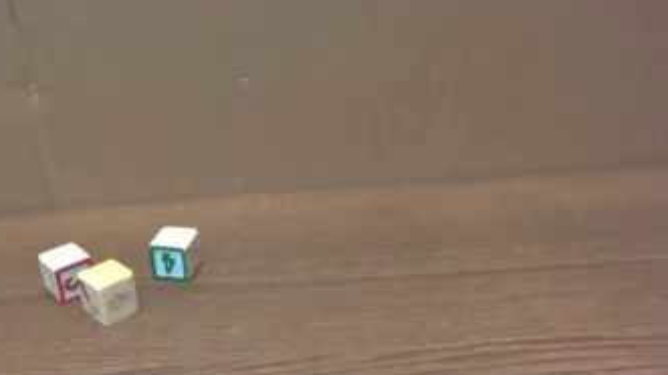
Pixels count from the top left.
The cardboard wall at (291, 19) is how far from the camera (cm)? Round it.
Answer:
~57 centimetres
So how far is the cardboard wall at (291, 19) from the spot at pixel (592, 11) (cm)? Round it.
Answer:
~26 centimetres
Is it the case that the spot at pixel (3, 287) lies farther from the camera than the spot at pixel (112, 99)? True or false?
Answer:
false
